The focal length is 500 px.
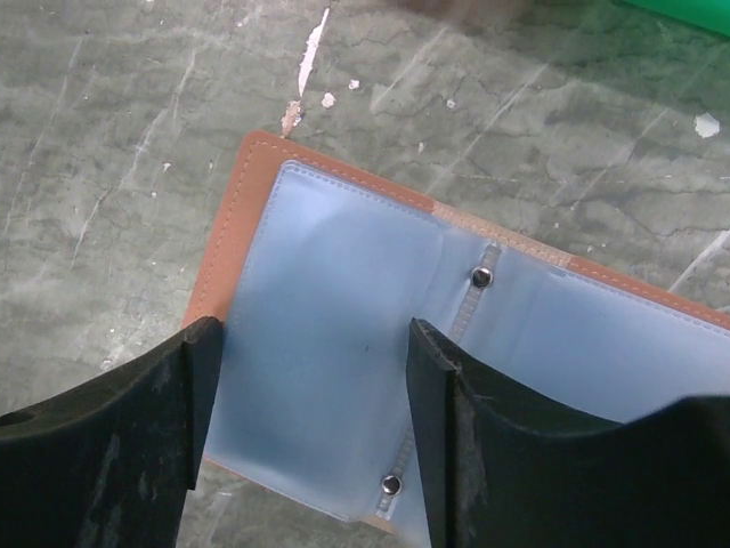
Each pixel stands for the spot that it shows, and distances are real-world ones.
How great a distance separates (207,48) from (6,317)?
106 millimetres

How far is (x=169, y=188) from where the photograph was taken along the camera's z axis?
5.76 inches

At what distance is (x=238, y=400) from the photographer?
0.15 m

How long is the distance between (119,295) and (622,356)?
6.17 inches

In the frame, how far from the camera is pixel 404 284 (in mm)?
150

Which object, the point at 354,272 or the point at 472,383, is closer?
the point at 472,383

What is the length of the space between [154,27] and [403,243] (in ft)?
0.32

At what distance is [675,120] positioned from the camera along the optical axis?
15.1 cm

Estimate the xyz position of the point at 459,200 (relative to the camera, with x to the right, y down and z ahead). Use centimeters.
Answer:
(2.8, -2.2, 15.1)

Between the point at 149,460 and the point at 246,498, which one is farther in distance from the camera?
the point at 246,498

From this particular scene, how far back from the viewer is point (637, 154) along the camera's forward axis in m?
0.15

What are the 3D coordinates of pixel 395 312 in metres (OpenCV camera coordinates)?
(0.009, 0.012, 0.151)

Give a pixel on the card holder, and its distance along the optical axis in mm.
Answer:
(375, 321), 151 mm

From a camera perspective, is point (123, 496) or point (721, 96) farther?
point (721, 96)

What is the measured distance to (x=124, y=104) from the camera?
142mm

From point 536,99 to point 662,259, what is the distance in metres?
0.06

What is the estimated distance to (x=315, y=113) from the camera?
145 mm

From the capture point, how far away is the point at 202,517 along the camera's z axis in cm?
16.3
